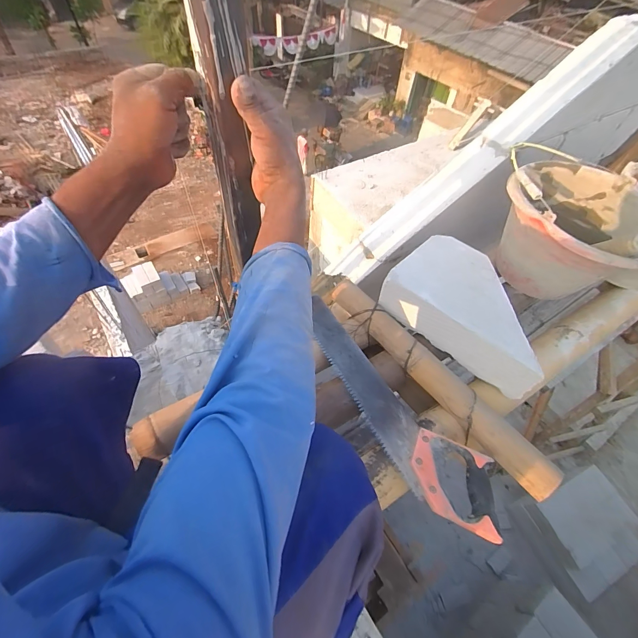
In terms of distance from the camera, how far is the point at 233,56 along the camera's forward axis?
30.4 cm

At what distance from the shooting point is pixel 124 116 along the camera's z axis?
0.975 ft

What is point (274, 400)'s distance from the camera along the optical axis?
251 mm

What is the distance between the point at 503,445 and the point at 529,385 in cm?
10.9

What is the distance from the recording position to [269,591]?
186mm

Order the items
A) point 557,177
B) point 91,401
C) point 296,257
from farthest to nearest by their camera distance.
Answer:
point 557,177 > point 91,401 > point 296,257

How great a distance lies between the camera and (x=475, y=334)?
0.582m

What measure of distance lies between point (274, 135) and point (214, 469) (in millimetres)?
301

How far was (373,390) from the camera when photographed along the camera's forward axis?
60.3 centimetres

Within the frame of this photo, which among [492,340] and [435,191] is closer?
[492,340]

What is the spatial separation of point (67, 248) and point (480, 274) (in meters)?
0.647

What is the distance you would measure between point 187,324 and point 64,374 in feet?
1.273

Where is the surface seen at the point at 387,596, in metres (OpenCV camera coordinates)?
(0.209, 0.847, 1.025)

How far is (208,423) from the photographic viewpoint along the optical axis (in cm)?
23.4

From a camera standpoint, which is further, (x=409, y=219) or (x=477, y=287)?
(x=409, y=219)

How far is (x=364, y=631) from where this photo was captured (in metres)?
0.479

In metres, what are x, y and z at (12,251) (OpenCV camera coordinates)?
(-0.262, -0.057, 0.287)

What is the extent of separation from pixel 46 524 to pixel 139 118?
324mm

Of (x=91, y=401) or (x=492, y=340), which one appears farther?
(x=492, y=340)

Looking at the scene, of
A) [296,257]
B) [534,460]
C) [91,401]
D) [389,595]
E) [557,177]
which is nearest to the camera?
[296,257]

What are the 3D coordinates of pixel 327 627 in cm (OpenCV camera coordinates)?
(0.9, 29.1, 31.8)

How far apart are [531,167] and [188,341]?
844 mm

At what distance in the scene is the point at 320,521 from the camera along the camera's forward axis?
0.319 m
